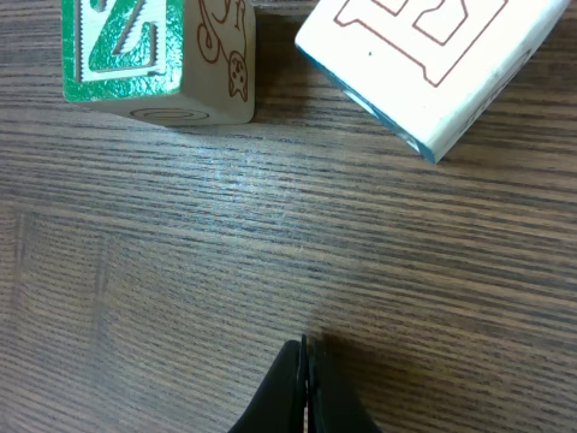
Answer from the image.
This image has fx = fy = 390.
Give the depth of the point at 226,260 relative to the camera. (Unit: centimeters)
approximately 10.5 cm
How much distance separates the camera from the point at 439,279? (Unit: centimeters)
approximately 8.6 cm
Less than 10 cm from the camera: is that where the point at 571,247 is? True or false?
true
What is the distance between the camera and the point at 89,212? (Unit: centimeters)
approximately 12.2 cm
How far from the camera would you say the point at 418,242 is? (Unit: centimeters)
approximately 8.7 cm
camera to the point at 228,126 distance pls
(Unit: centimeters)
approximately 10.3 cm
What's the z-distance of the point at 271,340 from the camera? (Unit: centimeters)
approximately 10.2 cm
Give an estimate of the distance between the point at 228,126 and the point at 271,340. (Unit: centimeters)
approximately 5.7 cm
